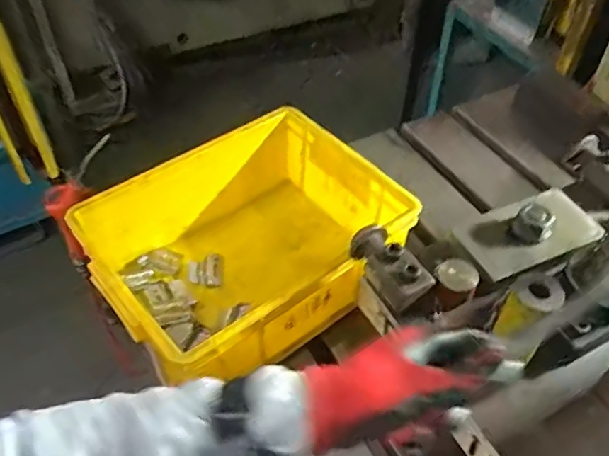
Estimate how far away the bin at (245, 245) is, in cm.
69.7
